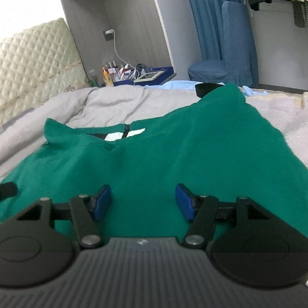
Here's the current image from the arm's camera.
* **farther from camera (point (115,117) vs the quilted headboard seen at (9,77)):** The quilted headboard seen at (9,77).
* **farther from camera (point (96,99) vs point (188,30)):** Point (188,30).
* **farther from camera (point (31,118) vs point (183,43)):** Point (183,43).
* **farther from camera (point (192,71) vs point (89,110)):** Point (192,71).
